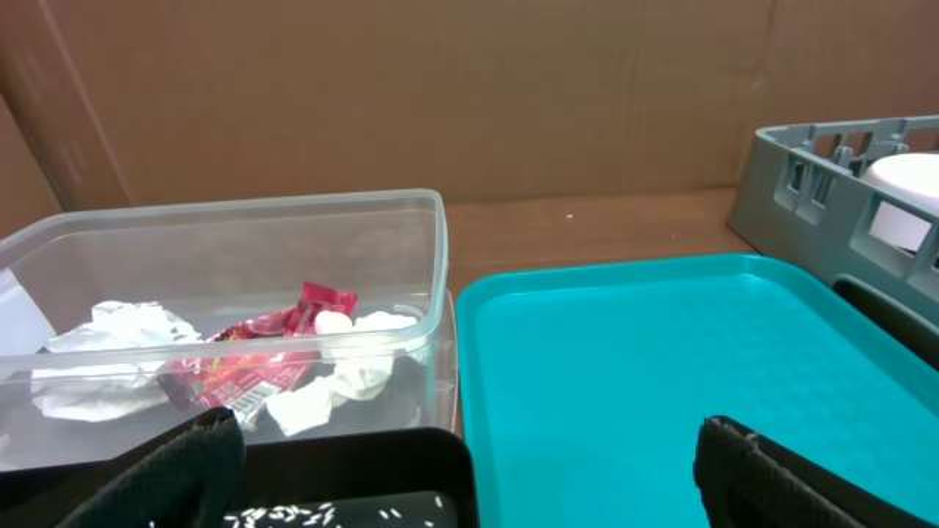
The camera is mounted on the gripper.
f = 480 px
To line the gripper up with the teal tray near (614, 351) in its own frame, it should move 10.8 centimeters to the right and 14.3 centimeters down.
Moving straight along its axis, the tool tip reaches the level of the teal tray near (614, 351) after 22.3 centimeters.
